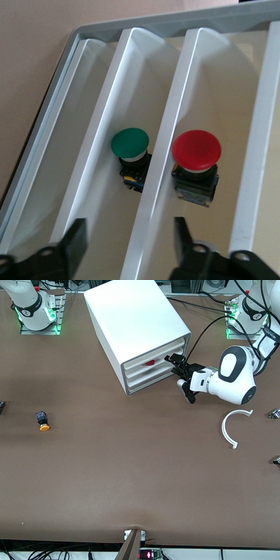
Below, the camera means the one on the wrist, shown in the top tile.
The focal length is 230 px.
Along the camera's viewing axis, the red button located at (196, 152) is 17.7 centimeters out.
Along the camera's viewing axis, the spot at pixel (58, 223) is 19.2 centimeters out.
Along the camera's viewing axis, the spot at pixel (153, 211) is 17.2 centimeters out.
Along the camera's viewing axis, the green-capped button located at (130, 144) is 23.4 centimeters out.
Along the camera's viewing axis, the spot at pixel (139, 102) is 25.5 centimeters out.
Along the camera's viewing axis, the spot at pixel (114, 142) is 23.5 centimeters out.
